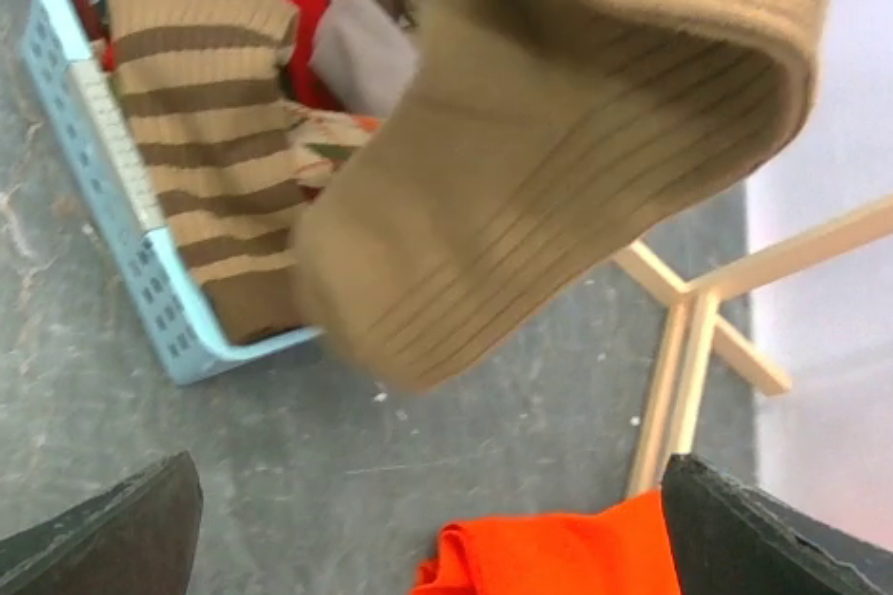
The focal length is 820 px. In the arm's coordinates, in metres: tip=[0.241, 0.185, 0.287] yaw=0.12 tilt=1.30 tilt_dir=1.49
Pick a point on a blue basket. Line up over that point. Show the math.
Blue basket: pixel (198, 356)
Spot straight below the gripper: (58, 589)
Gap right in the picture: about 0.034 m
Gap up in the picture: about 0.102 m
Picture right, in the arm's axes = (cos(yaw), sin(yaw)) = (cos(0.12), sin(0.12)) = (0.993, 0.120)
Picture up, in the arm's axes = (-sin(yaw), cos(yaw)) = (-0.120, 0.993)
Move = gap right * picture right + gap up * picture up = 0.034 * (0.993, 0.120) + 0.102 * (-0.120, 0.993) = (0.022, 0.105) m
Goal = tip + move = (0.241, 0.185) + (0.022, 0.105) = (0.263, 0.290) m
Length of the move = sqrt(0.022^2 + 0.105^2) = 0.107 m
Lined up before moving (within 0.02 m)? 0.107 >= 0.02, so no
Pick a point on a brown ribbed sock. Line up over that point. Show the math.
Brown ribbed sock: pixel (204, 29)
Spot straight below the gripper: (58, 589)
Gap right in the picture: about -0.003 m
Gap up in the picture: about 0.217 m
Picture right, in the arm's axes = (cos(yaw), sin(yaw)) = (cos(0.12), sin(0.12)) = (0.993, 0.120)
Picture up, in the arm's axes = (-sin(yaw), cos(yaw)) = (-0.120, 0.993)
Move = gap right * picture right + gap up * picture up = -0.003 * (0.993, 0.120) + 0.217 * (-0.120, 0.993) = (-0.029, 0.215) m
Goal = tip + move = (0.241, 0.185) + (-0.029, 0.215) = (0.212, 0.400) m
Length of the move = sqrt((-0.029)^2 + 0.215^2) = 0.217 m
Lined up before moving (within 0.02 m)? 0.217 >= 0.02, so no
